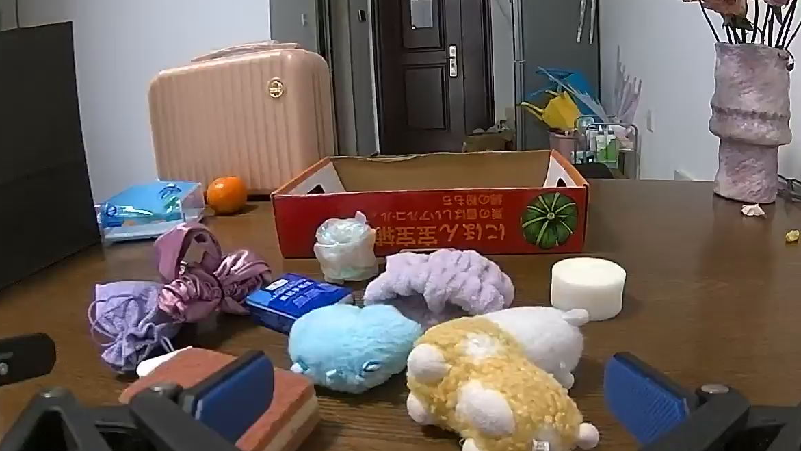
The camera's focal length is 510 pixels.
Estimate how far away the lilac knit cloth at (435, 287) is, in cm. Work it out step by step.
True size ≈ 10.8 cm
Edges: (364, 292), (511, 282)
Size in pixels = sqrt((511 - 364)^2 + (292 - 282)^2) = 147 px
Distance = focal length * true size / size in pixels = 510 * 10.8 / 147 = 37.5 cm
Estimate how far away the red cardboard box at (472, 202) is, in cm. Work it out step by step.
True size ≈ 32.2 cm
Edges: (273, 206), (587, 201)
Size in pixels = sqrt((587 - 273)^2 + (206 - 201)^2) = 314 px
Distance = focal length * true size / size in pixels = 510 * 32.2 / 314 = 52.3 cm
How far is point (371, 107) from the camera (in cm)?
489.5
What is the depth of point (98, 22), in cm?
281.0
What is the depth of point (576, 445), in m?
0.219
